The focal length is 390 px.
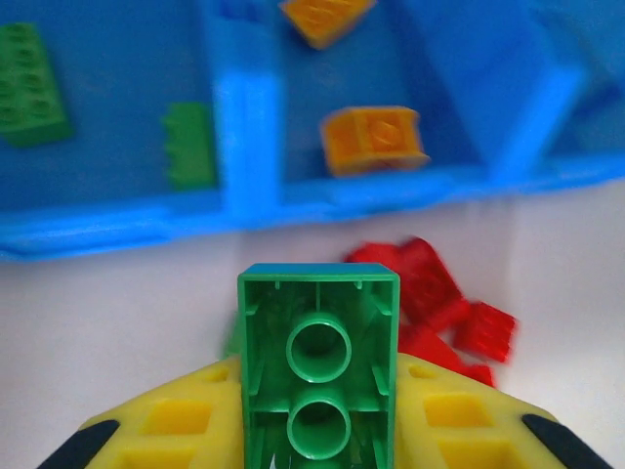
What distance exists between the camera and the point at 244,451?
2.17 inches

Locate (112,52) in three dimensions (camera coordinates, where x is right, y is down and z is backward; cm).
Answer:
(-12.8, -11.6, -24.3)

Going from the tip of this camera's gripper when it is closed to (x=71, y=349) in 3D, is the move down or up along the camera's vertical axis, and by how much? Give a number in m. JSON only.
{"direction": "down", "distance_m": 0.027}

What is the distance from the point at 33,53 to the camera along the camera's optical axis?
8.36 inches

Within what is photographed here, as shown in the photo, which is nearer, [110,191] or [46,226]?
[46,226]

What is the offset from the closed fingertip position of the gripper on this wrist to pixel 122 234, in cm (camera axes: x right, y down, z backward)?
(-9.2, -3.5, -8.9)

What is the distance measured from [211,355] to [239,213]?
0.291 feet

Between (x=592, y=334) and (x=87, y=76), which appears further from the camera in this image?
(x=592, y=334)

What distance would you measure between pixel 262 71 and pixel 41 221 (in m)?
0.11

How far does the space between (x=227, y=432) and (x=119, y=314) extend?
17.9 centimetres

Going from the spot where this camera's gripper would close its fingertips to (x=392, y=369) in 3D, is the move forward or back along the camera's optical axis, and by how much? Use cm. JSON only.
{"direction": "back", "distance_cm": 2.0}

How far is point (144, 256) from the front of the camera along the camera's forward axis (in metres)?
0.22

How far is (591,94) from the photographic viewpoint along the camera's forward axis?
304 millimetres

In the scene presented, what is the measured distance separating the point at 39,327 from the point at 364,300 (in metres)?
0.20

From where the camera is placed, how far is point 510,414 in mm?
63

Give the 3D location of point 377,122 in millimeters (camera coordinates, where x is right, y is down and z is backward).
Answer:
(39, -67, -231)

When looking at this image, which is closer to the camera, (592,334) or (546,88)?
(546,88)

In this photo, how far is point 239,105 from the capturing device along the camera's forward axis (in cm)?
14.3

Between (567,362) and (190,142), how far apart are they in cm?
29.5

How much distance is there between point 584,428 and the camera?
0.866 ft

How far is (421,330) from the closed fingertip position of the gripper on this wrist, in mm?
141

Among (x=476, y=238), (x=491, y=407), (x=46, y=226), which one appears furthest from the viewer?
(x=476, y=238)

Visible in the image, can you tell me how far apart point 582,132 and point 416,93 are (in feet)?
0.50

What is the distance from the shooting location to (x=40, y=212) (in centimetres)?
16.4

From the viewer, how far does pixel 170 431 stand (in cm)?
6.3

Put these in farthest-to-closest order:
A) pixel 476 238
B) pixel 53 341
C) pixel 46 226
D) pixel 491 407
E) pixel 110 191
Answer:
pixel 476 238 > pixel 110 191 > pixel 53 341 > pixel 46 226 > pixel 491 407

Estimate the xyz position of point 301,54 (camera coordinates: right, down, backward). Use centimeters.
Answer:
(-0.9, -13.0, -27.6)
